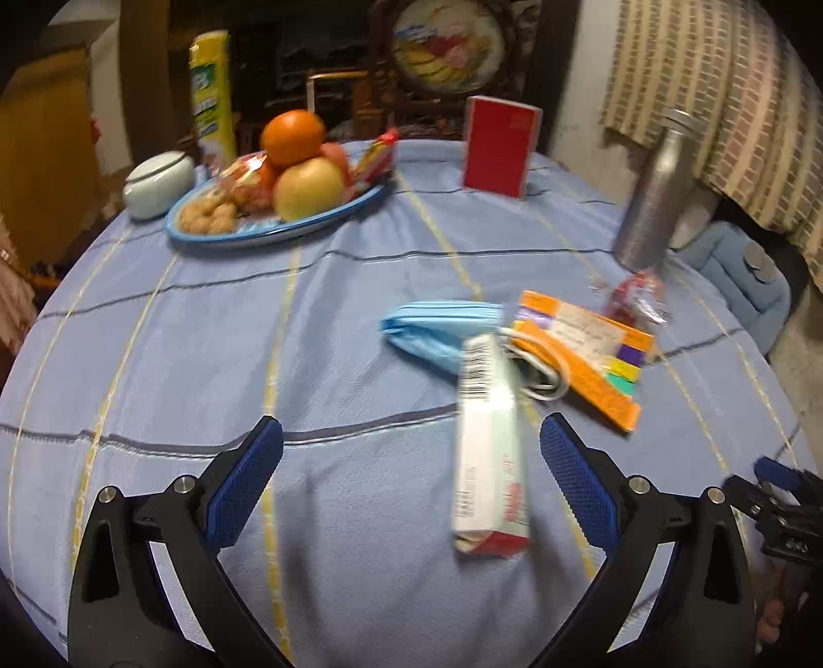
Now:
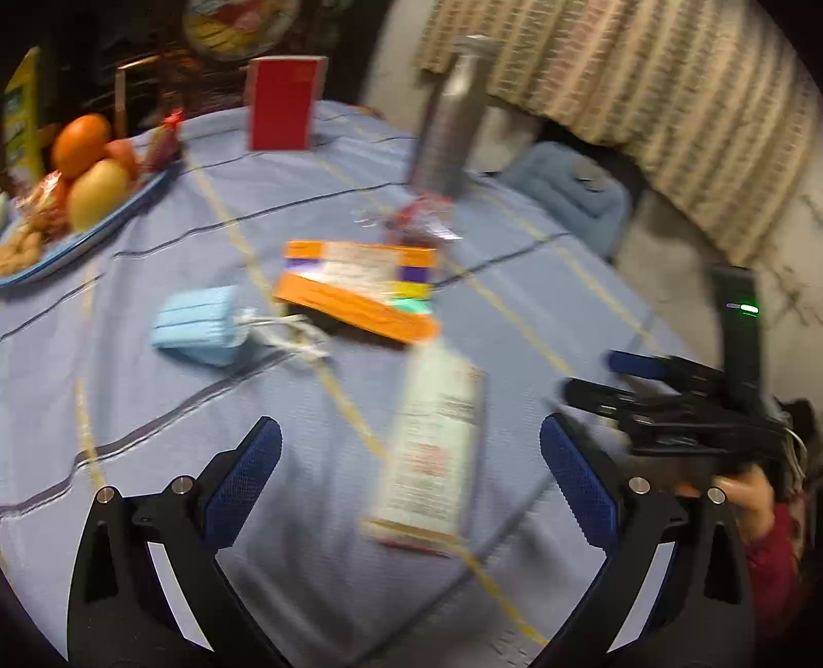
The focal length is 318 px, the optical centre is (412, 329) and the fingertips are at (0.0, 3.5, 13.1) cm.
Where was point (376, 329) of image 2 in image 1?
[591, 397]
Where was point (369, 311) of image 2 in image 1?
[588, 379]
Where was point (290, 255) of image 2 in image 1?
[525, 303]
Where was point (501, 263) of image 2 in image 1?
[691, 352]
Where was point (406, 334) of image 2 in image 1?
[613, 410]
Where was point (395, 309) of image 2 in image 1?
[608, 383]
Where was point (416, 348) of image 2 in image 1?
[618, 426]
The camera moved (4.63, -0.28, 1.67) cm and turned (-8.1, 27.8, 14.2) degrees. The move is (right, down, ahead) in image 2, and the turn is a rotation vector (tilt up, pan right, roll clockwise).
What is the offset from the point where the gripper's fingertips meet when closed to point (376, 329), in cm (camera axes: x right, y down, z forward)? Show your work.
Match in image 1: (591, 397)
Lens distortion: too large to triangulate
Depth ~ 19.2 cm
Right of the camera = (x - centre x) * depth / focal length = (376 - 412) * 19.2 / 318 = -2.2 cm
Down from the camera = (y - centre y) * depth / focal length = (329 - 329) * 19.2 / 318 = 0.0 cm
From the fingertips = (right, down, depth) - fingertips = (-2.2, 0.0, 19.2) - (0.0, 3.5, 13.1) = (-2.2, -3.5, 6.1) cm
Between the fingers? no
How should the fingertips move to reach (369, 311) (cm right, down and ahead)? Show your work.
Match in image 1: (588, 379)
Lens distortion: too large to triangulate
Depth ~ 19.4 cm
Right of the camera = (x - centre x) * depth / focal length = (369 - 412) * 19.4 / 318 = -2.6 cm
Down from the camera = (y - centre y) * depth / focal length = (311 - 329) * 19.4 / 318 = -1.1 cm
From the fingertips = (right, down, depth) - fingertips = (-2.6, -1.1, 19.4) - (0.0, 3.5, 13.1) = (-2.6, -4.6, 6.3) cm
Between the fingers? no
